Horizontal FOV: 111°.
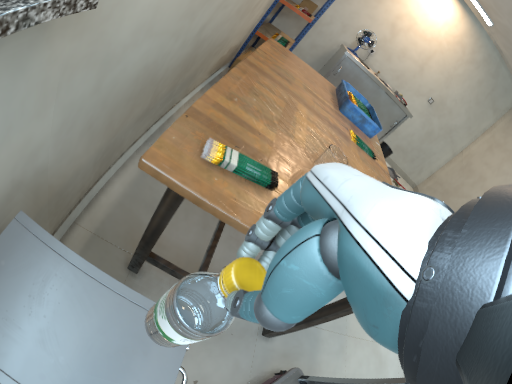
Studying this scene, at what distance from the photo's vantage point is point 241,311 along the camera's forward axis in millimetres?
131

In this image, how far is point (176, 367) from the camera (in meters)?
0.376

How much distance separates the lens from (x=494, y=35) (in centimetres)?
207.8

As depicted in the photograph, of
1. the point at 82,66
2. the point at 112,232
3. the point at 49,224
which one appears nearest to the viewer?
the point at 82,66

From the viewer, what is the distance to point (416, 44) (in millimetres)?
2744

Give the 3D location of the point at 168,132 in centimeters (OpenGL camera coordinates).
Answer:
(-19.1, 13.0, -54.9)

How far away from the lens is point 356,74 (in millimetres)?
2773

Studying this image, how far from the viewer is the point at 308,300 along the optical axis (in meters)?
0.091

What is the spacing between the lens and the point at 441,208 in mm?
64

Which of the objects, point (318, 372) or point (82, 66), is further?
point (318, 372)

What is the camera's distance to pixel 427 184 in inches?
155.74

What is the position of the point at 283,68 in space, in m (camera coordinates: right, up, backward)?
(0.145, 0.650, -1.288)

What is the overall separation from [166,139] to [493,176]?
165.97 inches

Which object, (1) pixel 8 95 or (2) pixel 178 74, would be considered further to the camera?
(2) pixel 178 74

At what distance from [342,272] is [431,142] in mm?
4591

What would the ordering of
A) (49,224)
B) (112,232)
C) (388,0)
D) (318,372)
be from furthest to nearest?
(388,0), (318,372), (112,232), (49,224)

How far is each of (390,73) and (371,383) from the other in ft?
12.056

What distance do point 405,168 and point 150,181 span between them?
13.612ft

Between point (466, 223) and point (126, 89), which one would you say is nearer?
point (466, 223)

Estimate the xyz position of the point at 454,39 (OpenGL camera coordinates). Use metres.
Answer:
(2.735, 2.102, -2.497)

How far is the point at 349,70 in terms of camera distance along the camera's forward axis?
2.764m

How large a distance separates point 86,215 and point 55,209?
287mm

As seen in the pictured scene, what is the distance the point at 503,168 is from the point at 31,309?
4546 mm
